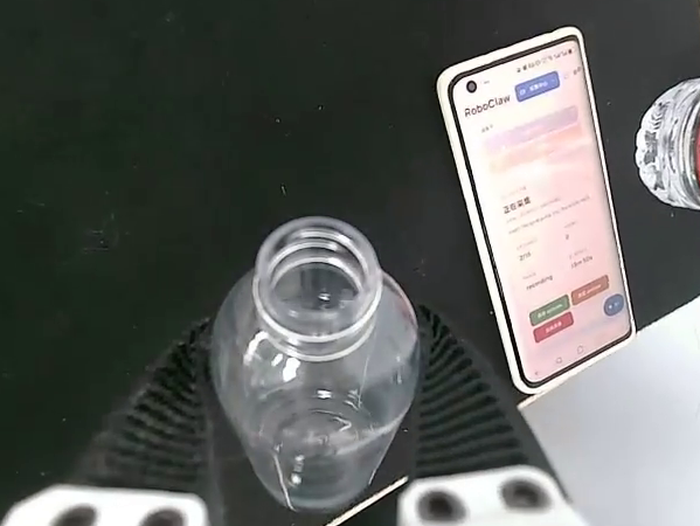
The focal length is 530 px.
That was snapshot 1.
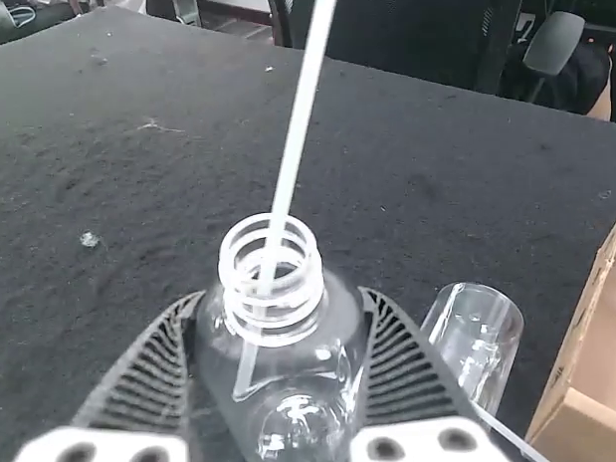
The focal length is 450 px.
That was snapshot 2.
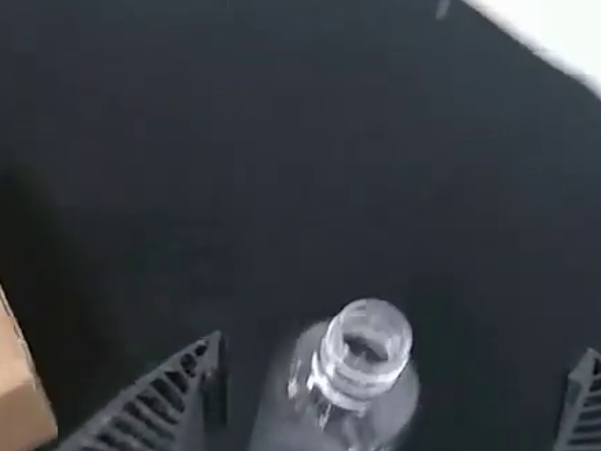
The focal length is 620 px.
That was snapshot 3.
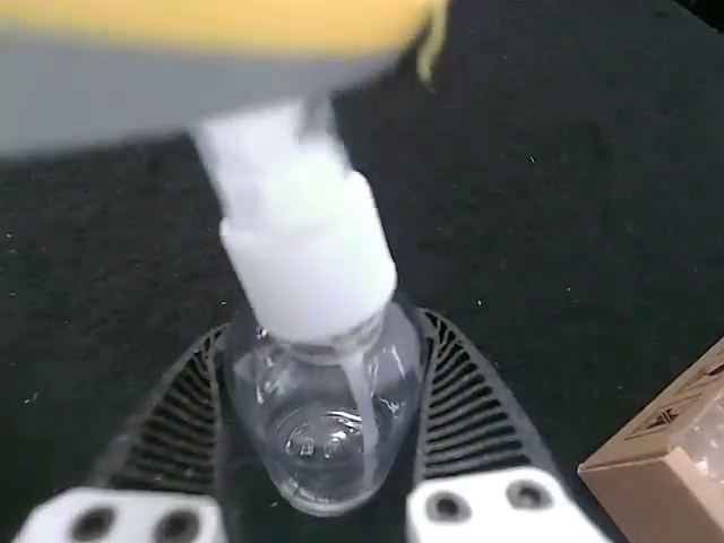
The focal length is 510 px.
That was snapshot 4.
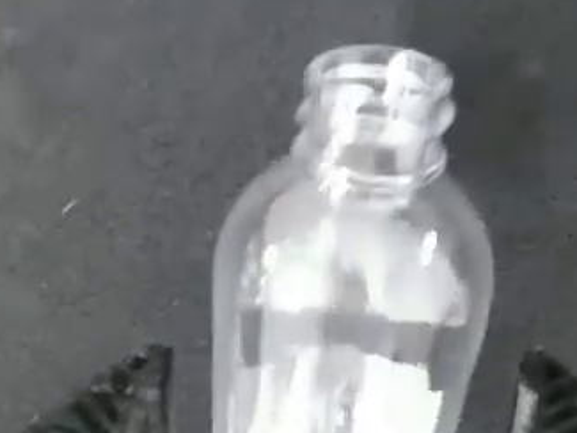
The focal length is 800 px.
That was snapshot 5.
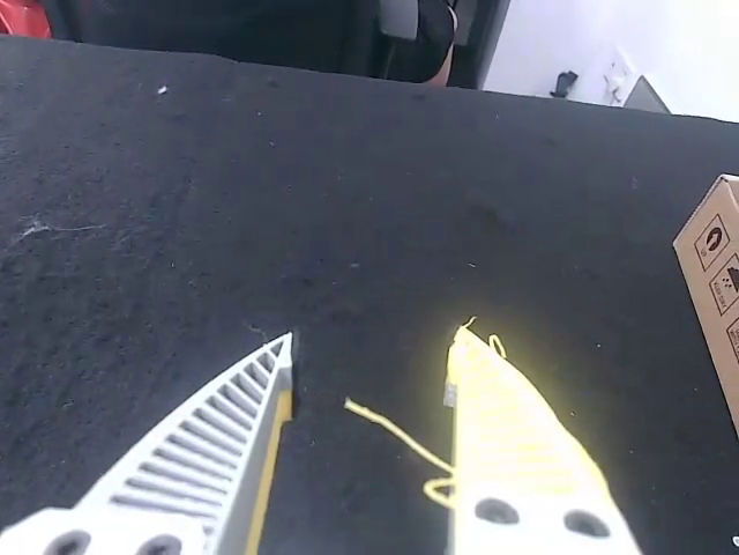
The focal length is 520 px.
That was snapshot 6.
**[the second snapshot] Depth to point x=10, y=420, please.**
about 0.212 m

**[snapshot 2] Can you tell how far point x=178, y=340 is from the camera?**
about 0.111 m

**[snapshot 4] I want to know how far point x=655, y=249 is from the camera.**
about 0.254 m

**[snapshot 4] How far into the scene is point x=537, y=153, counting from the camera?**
about 0.271 m

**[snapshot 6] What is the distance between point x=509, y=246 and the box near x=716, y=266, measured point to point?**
about 0.108 m

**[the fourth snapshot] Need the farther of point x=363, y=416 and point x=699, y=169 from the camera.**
point x=699, y=169

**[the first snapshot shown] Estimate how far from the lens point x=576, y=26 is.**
about 0.237 m

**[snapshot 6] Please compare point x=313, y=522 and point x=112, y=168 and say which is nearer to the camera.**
point x=313, y=522

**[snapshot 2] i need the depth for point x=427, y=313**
about 0.242 m

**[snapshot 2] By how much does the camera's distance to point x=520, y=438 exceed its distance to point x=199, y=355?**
about 0.077 m

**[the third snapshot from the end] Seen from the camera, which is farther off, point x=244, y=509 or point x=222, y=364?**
point x=244, y=509

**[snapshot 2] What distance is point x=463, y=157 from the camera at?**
about 0.323 m

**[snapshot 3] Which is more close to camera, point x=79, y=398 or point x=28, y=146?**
point x=79, y=398

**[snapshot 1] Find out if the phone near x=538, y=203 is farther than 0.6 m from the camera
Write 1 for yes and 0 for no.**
0

